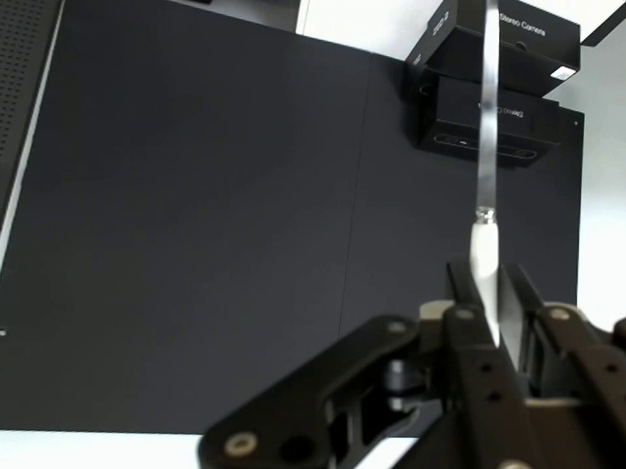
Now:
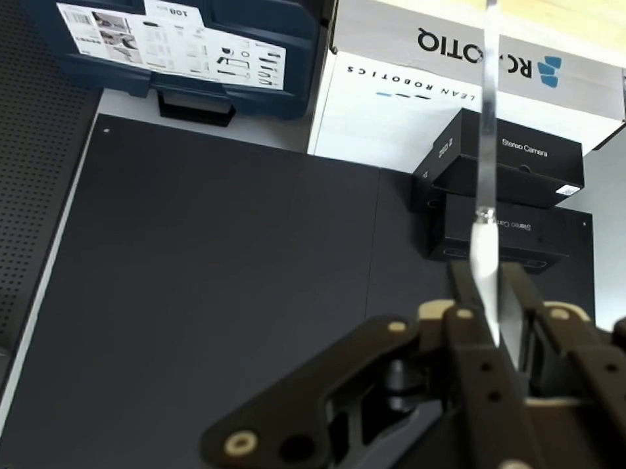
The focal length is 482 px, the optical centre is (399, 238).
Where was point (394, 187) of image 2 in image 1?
[386, 73]
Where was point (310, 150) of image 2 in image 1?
[298, 30]
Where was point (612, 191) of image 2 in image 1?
[606, 94]
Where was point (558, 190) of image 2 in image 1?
[553, 73]
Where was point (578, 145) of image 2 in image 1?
[576, 27]
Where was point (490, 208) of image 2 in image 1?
moved
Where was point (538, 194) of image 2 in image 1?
[533, 79]
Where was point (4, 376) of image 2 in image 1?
out of view
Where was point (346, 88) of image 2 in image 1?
out of view
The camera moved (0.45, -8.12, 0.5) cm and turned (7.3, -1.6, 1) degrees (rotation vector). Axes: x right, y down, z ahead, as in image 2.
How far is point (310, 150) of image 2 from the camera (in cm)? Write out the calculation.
Match in image 1: (298, 30)
Lens distortion: small
With the camera's turn undone = (298, 30) rotated by (-7.3, 1.6, -1) degrees = (313, 102)
Shift in y = 102 - 150 = -48 px
Pixels from centre = 102 - 238 = -136 px
Depth = (focal length × move down - pixels from centre × move ahead) / shift = (482 × (-8.12) - (-136) × 0.5) / (-48) = (-3913.84 - (-68)) / (-48) = -3845.84 / (-48) = 80.1 cm
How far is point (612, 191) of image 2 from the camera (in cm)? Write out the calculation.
Match in image 1: (606, 94)
Lens distortion: small
With the camera's turn undone = (606, 94) rotated by (-7.3, 1.6, -1) degrees = (614, 154)
Shift in y = 154 - 191 = -37 px
Pixels from centre = 154 - 238 = -84 px
Depth = (focal length × move down - pixels from centre × move ahead) / shift = (482 × (-8.12) - (-84) × 0.5) / (-37) = (-3913.84 - (-42)) / (-37) = -3871.84 / (-37) = 104.6 cm
